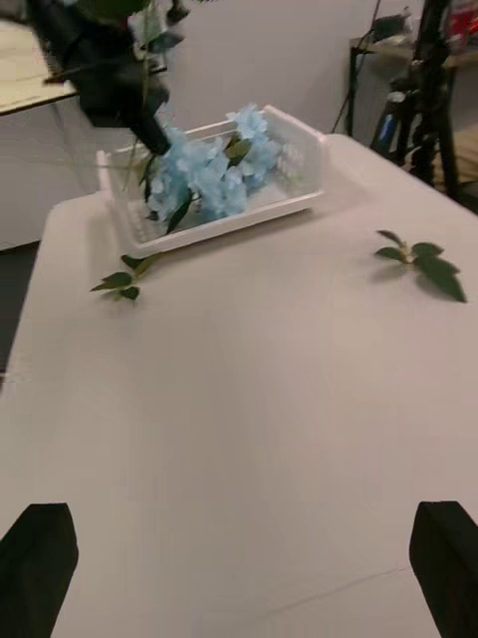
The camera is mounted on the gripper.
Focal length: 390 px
Along the camera's viewing axis, the box near <299, 165> is 721 mm out.
The blue flowers near <213, 173> appears at a camera distance of 619 mm.
For the surface at <89, 488> versus the surface at <431, 25>, the deeper object is the surface at <431, 25>.
Relative to the camera, the surface at <27, 77> sits at a depth of 1537 mm.
